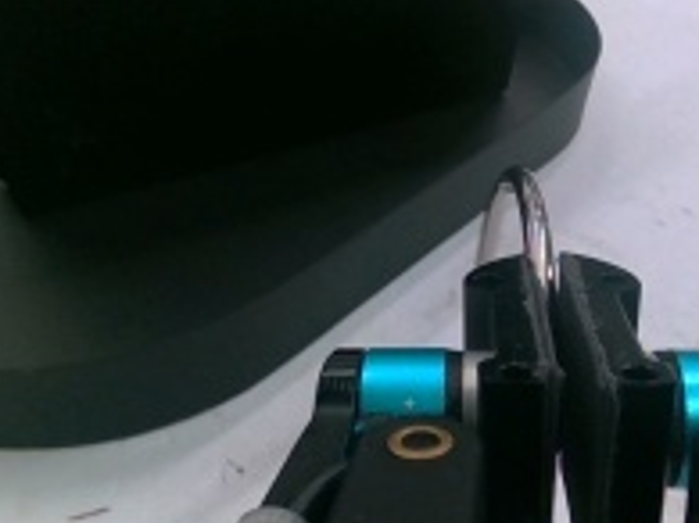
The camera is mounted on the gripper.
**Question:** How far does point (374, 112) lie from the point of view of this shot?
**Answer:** 0.297 m

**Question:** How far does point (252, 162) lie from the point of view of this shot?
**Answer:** 0.282 m

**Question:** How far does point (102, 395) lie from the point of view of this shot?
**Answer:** 0.184 m

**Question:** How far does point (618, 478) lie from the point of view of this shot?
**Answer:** 0.077 m

